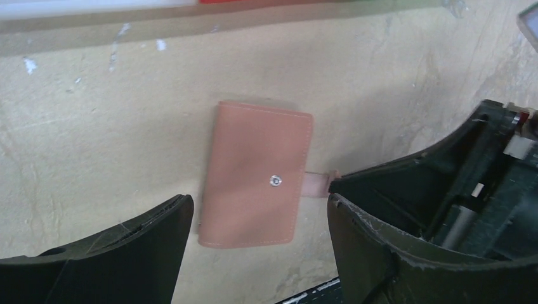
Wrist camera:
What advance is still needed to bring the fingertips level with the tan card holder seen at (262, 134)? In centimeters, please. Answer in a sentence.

The forward offset of the tan card holder seen at (262, 134) from the gripper's fingertips along the tool axis is 6.6cm.

